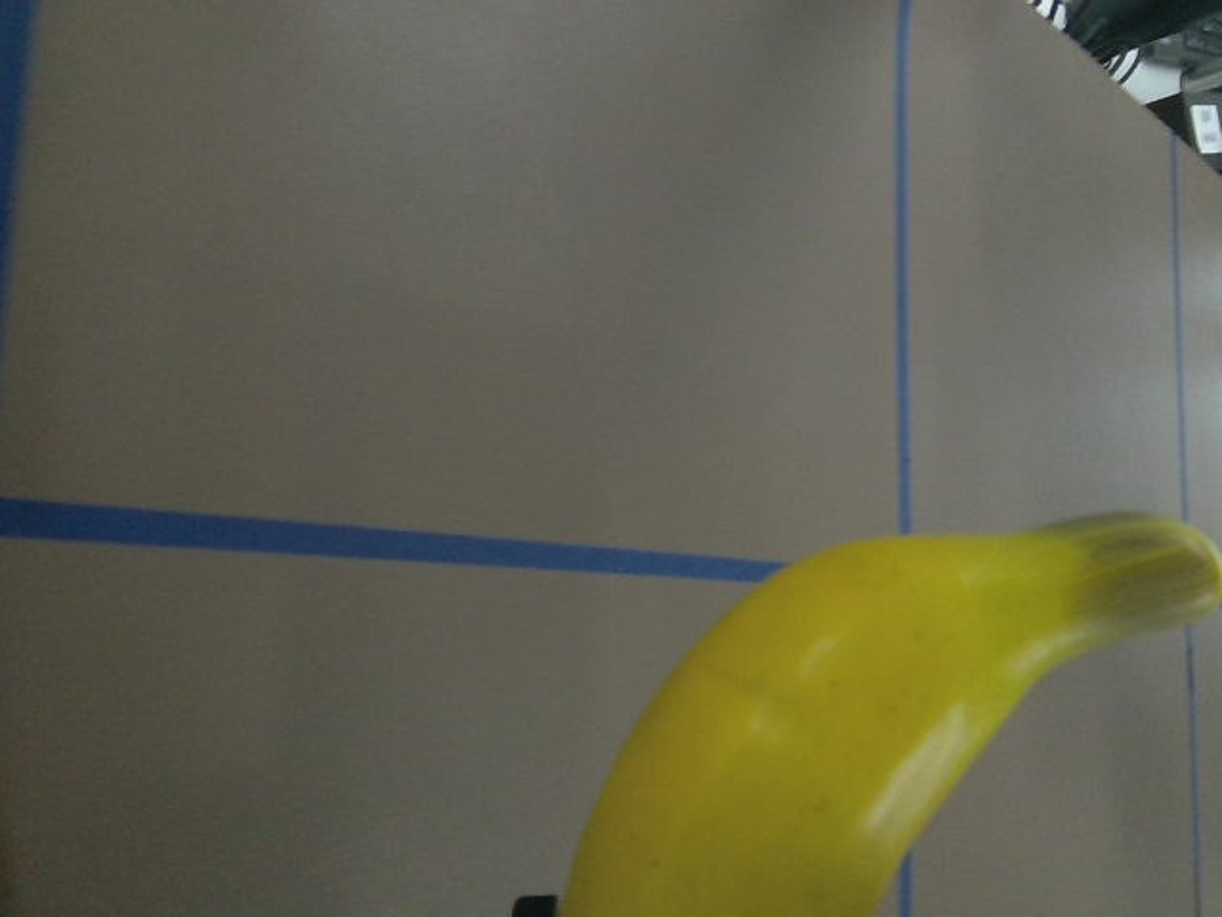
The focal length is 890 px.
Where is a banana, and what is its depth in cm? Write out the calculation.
Position in the image: (791, 759)
Opposite edges: (758, 586), (945, 795)
Apparent span = sqrt((945 - 758)**2 + (795 - 586)**2) = 280 px
Actual span ~ 4.9 cm
Depth = focal length * actual span / apparent span = 890 * 4.9 / 280 = 15.6 cm
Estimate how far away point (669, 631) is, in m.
0.347
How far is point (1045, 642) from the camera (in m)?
0.174
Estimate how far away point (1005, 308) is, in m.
0.512
